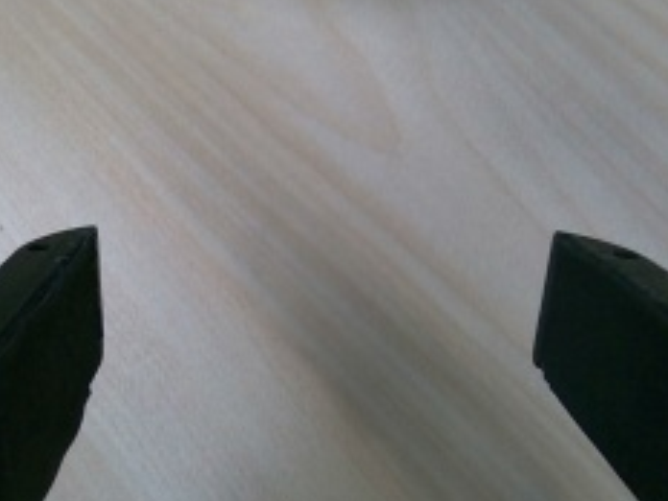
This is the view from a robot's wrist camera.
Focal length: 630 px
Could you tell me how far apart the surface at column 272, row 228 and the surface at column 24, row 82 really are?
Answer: 7.9 cm
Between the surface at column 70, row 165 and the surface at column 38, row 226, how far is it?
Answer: 1.8 cm
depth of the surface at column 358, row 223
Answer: 15.3 cm
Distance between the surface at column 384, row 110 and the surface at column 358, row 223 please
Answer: 2.8 cm
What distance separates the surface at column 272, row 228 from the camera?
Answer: 15.4 cm
